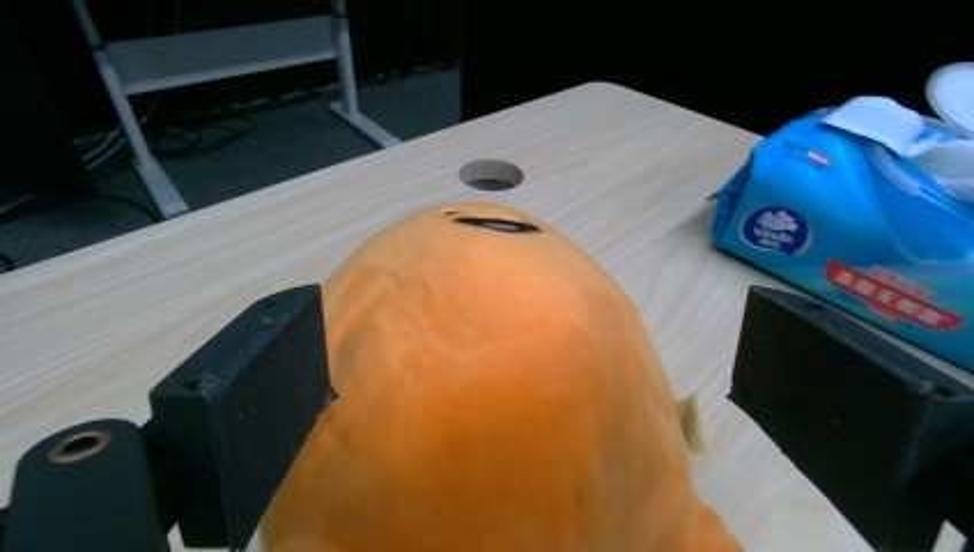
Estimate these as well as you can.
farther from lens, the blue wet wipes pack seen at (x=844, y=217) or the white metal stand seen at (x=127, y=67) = white metal stand
